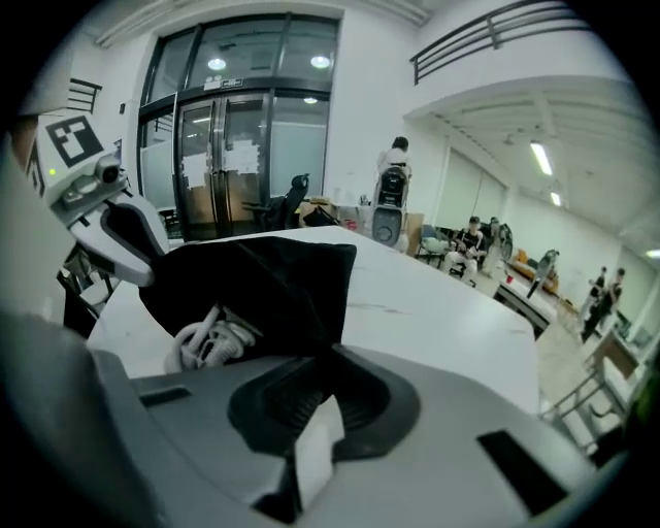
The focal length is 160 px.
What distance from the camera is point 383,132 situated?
195.8 centimetres

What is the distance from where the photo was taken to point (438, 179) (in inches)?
98.09

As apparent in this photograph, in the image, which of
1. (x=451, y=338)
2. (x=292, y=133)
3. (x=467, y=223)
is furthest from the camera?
(x=467, y=223)

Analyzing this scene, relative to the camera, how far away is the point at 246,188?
7.382ft

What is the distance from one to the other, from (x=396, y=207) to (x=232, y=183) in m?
2.519

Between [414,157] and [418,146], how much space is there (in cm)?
21.9

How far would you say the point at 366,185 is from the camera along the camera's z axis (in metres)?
2.330

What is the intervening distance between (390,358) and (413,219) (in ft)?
10.064

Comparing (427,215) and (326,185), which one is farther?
(427,215)

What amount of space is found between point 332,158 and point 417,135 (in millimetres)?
1609

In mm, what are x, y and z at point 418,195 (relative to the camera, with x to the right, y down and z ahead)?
(1633, -1350, 2560)

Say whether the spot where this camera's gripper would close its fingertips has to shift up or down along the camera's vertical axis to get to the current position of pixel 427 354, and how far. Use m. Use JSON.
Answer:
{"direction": "down", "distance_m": 0.052}

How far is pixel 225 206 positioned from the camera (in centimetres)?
228.3

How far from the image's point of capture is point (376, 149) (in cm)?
208.2

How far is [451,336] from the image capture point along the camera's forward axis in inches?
6.99

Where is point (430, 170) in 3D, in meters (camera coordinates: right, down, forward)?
(1.877, -1.827, 2.378)

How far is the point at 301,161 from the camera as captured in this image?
227.7 centimetres

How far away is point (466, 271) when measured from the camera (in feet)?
6.826

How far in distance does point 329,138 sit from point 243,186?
1559 millimetres

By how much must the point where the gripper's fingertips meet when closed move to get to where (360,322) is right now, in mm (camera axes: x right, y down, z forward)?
(46, 21, 93)

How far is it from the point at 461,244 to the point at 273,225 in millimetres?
2899

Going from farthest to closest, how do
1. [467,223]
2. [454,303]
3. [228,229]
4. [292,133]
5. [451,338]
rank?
[467,223], [228,229], [292,133], [454,303], [451,338]

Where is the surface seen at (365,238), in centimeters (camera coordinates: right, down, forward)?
(12.0, -10.0, 53.3)

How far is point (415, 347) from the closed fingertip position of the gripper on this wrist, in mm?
133

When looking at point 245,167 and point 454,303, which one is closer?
point 454,303

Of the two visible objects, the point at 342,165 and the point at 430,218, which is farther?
the point at 430,218

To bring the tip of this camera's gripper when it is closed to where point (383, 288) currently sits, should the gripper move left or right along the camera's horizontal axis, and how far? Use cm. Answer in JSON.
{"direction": "right", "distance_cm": 10.2}
